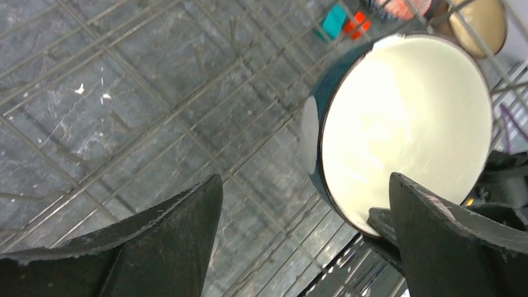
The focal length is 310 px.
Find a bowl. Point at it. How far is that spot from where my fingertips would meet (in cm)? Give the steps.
Where the fingertips would meet: at (304, 178), depth: about 14.9 cm
Bowl: at (396, 116), depth: about 19.3 cm
Forward = object depth - fingertip depth = 19.3 - 14.9 = 4.4 cm
Right of the fingertips: about 5.6 cm
Down from the fingertips: about -3.3 cm
Distance = sqrt(forward^2 + right^2 + down^2) = sqrt(4.4^2 + 5.6^2 + (-3.3)^2) = 7.8 cm
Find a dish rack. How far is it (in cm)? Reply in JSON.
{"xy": [164, 59], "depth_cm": 36.6}
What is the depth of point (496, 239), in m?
0.071
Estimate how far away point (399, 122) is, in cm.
19.4
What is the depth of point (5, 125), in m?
0.305
